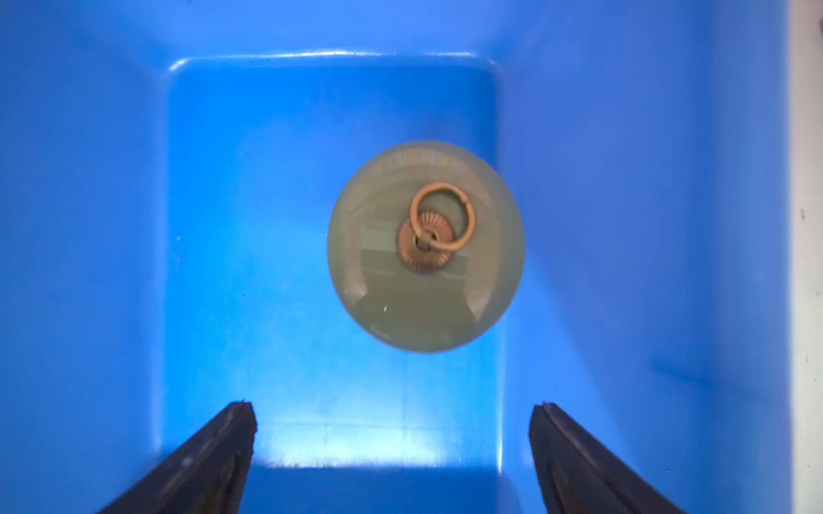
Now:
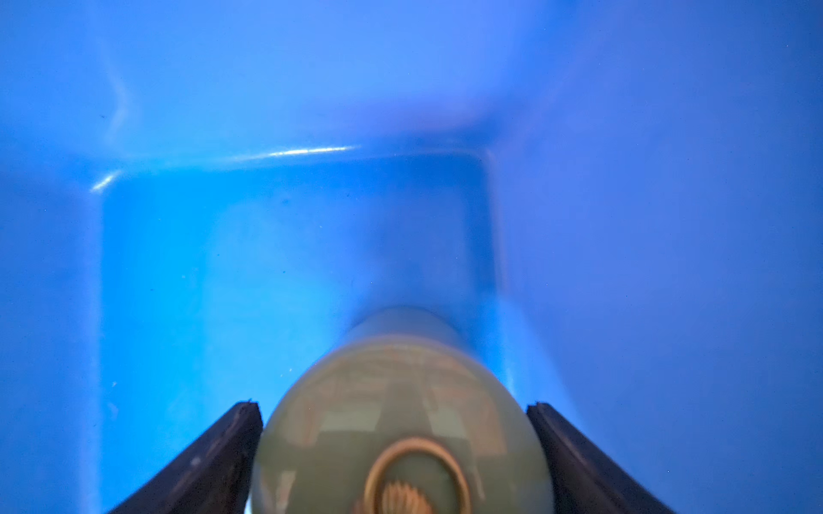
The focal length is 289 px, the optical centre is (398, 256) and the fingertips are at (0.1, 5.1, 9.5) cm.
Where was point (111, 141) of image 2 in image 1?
[184, 28]
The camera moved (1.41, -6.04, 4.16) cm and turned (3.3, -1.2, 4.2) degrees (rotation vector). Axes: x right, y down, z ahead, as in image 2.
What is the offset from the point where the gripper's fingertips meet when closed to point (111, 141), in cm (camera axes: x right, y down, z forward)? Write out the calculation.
Match in image 1: (184, 28)
Lens distortion: small
With the camera's turn undone = (184, 28) rotated by (-3.3, 1.2, -4.2) degrees = (187, 72)
Disparity in x = 187 − 111 = 76 px
Pixels from centre = 187 − 398 = -211 px
Depth = (focal length × move right − pixels from centre × move ahead) ÷ disparity = (289 × 1.41 − (-211) × 4.16) ÷ 76 = (407.49 − (-877.76)) ÷ 76 = 1285.25 ÷ 76 = 16.9 cm
Right of the camera ≈ -16.9 cm
Down from the camera ≈ -6.3 cm
Offset = (right, down, depth) − fingertips = (-16.9, -6.3, 16.9) − (0.1, 5.1, 9.5) = (-17.0, -11.4, 7.4) cm
If I closed now, would that point be between the fingertips? no
